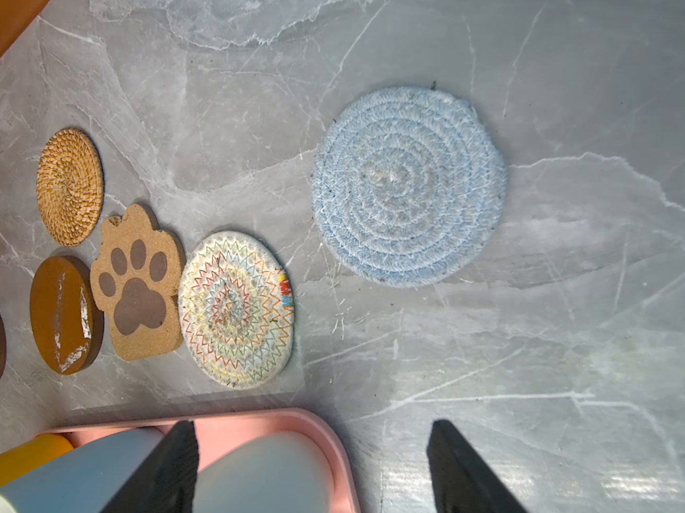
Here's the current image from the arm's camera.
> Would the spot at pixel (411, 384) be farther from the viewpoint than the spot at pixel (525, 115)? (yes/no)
yes
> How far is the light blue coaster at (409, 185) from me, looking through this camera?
7.7 inches
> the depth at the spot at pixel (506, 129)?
7.1 inches
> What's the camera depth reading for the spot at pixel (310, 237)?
9.0 inches
